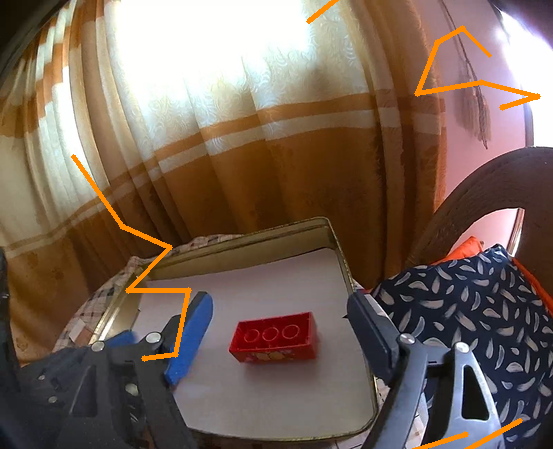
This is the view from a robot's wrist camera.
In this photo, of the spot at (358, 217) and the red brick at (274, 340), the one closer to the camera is the red brick at (274, 340).
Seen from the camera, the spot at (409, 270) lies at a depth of 284 millimetres.
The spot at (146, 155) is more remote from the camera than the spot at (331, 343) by 325 millimetres.
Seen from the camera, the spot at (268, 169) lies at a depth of 461 millimetres.
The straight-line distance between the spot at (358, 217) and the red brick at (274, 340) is 395 millimetres.
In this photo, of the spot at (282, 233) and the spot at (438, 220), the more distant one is the spot at (438, 220).
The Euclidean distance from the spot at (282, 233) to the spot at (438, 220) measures 270 millimetres.
